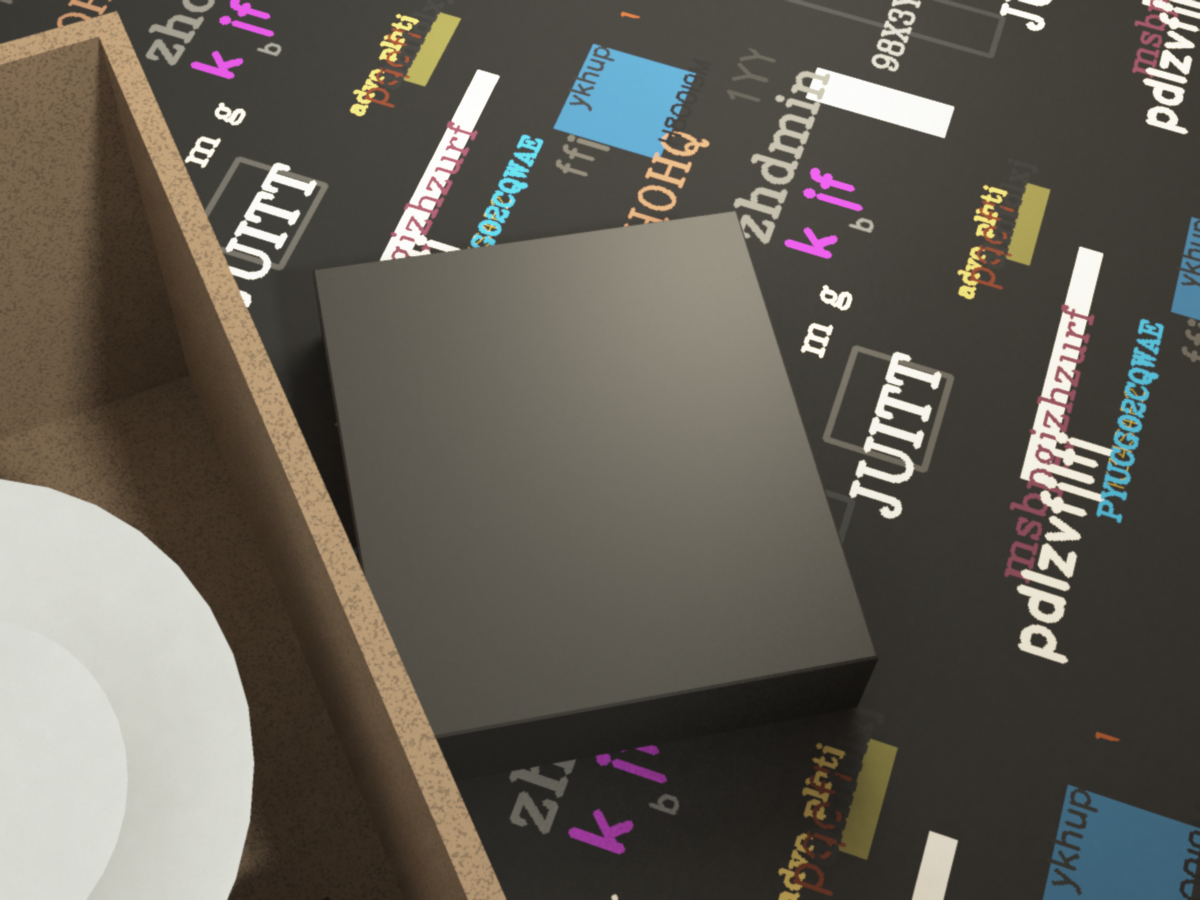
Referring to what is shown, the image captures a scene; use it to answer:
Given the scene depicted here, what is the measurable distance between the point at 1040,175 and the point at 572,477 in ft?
0.812

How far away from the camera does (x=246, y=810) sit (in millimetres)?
449

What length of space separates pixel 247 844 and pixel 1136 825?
0.903 feet

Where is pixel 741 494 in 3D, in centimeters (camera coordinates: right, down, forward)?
(4.5, 1.4, 57.4)

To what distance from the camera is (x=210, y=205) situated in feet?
2.208

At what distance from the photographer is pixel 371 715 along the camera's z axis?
43.1 cm

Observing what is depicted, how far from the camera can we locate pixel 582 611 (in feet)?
1.806

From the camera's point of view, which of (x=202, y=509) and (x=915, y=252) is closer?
(x=202, y=509)

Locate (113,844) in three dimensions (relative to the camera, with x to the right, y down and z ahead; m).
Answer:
(-0.124, 0.100, 0.460)

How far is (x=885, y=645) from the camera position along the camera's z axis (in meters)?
0.593

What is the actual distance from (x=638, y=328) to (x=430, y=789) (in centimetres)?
25.4

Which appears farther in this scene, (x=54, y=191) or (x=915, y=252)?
(x=915, y=252)

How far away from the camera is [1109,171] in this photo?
703mm

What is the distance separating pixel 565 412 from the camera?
23.11 inches

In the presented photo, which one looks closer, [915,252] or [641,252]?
[641,252]

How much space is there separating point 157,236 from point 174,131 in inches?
6.38

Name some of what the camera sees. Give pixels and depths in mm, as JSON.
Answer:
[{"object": "box", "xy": [588, 494], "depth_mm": 572}]

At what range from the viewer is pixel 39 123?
1.653 feet
